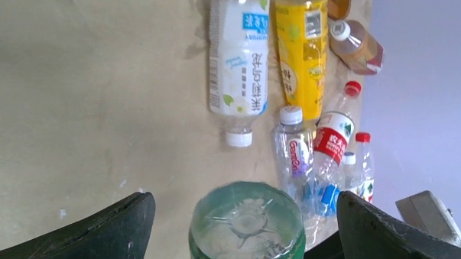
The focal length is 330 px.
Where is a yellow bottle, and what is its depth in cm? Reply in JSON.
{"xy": [302, 8], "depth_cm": 40.5}
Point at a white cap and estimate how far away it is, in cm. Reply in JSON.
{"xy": [290, 114], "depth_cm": 46.5}
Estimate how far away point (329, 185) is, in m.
0.578
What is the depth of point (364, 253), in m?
0.110
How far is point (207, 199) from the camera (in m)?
0.184
